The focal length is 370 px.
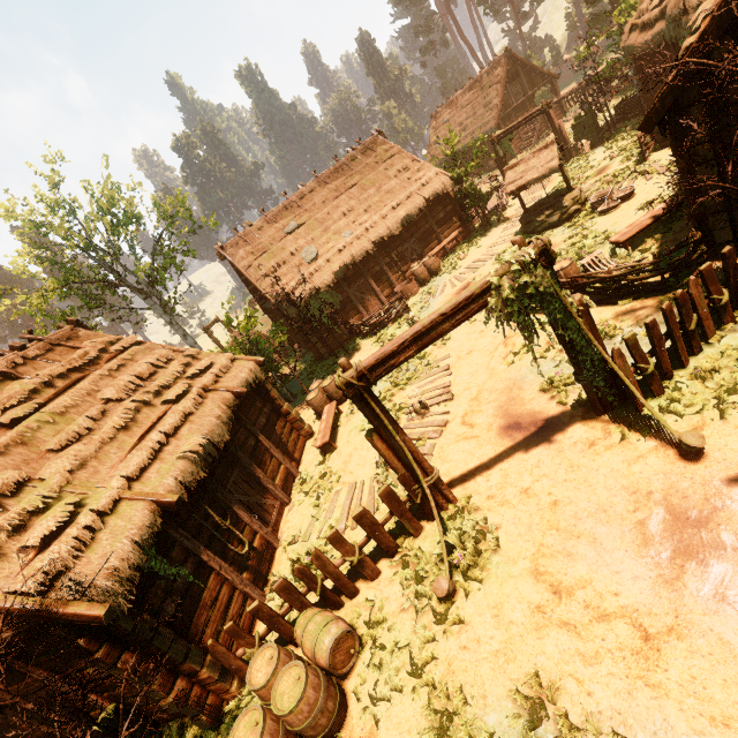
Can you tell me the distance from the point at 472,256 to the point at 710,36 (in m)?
12.9

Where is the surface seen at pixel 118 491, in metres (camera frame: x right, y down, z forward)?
(-4.83, 2.37, 7.11)

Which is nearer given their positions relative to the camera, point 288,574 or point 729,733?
point 729,733

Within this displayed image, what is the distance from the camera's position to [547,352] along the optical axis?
932cm

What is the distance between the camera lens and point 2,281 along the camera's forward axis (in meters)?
58.0

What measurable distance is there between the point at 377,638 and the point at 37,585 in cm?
526

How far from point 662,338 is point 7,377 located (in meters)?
14.7

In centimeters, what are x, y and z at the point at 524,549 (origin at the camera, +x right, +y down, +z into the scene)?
(250, 291, 595)

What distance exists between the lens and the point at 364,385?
598 centimetres

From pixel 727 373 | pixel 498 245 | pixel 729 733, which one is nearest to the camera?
pixel 729 733

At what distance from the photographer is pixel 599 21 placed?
3294cm

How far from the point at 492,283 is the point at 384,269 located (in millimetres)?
15788

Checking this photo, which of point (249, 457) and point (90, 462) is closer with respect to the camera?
point (90, 462)

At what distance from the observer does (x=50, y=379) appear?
31.9 ft

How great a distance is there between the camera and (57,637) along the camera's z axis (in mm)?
5539

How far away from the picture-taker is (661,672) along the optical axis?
407 cm

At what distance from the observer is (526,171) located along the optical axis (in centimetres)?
1475

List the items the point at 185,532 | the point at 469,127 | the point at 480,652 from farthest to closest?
the point at 469,127 → the point at 185,532 → the point at 480,652

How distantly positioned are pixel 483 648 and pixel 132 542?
19.5 ft

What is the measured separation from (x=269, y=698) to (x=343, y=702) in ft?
3.72

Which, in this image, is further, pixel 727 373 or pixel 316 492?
pixel 316 492

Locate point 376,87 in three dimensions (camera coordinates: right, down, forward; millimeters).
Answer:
(1409, -53007, 69375)

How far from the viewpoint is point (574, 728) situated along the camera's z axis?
4062mm
